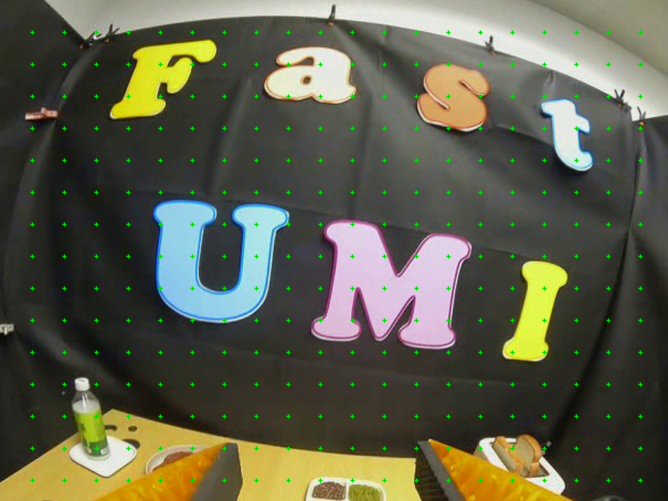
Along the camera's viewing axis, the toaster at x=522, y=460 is 466 mm out.
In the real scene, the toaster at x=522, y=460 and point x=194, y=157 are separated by 1046 mm, point to point.
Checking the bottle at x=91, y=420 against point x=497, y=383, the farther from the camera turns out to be point x=497, y=383.
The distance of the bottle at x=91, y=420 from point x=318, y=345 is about 562 mm.
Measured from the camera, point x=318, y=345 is 823 mm away.
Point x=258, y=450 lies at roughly 727 mm from the camera.
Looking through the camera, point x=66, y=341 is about 845 mm away.
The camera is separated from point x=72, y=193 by 845 mm.
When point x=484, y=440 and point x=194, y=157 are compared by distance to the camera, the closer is point x=484, y=440.
